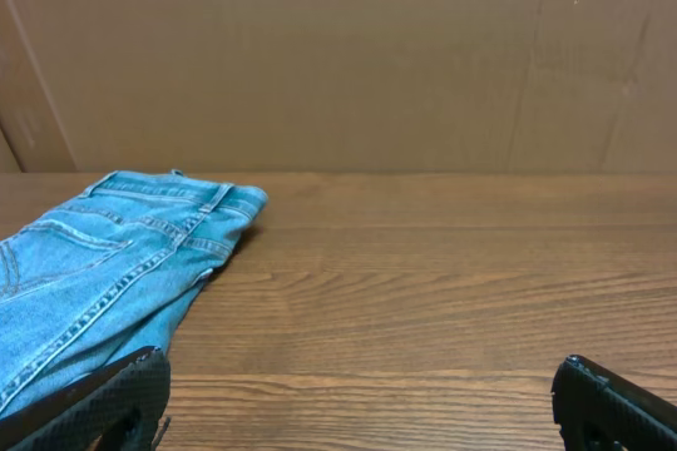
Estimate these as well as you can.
Input: Which side of the fingers is the denim at (80, 290) on, and how far over? Roughly is fine.
Output: left by 21 cm
Input: What is the distance between the camera and the denim at (80, 290)? Roughly is fine.
Output: about 30 cm
